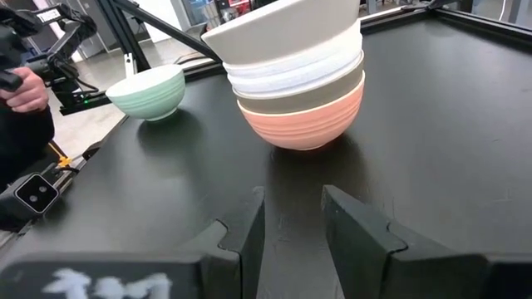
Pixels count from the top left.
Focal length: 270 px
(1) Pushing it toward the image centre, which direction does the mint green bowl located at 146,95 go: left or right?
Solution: Right
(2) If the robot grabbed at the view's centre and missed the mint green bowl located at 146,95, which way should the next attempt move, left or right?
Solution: Left
